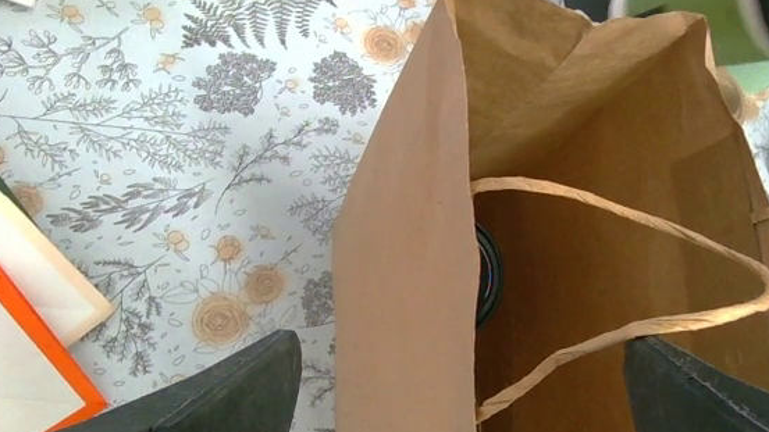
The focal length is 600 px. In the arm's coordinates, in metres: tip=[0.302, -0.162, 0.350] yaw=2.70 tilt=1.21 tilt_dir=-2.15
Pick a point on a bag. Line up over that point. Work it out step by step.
Bag: at (558, 100)
Where the gripper would land: (316, 411)
Error right in the image ~ 0.082 m
Error up in the image ~ 0.140 m
Image right, in the arm's axes = (cos(yaw), sin(yaw)) = (cos(2.70), sin(2.70)) = (-0.904, 0.427)
Image up, in the arm's axes = (-sin(yaw), cos(yaw)) = (-0.427, -0.904)
Move = error right * image right + error up * image up = 0.082 * (-0.904, 0.427) + 0.140 * (-0.427, -0.904) = (-0.134, -0.092) m
Target = tip + move = (0.302, -0.162) + (-0.134, -0.092) = (0.168, -0.254) m
Distance to move = sqrt((-0.134)**2 + (-0.092)**2) = 0.163 m
Lined up before the move (within 0.02 m)? 0.163 >= 0.02, so no
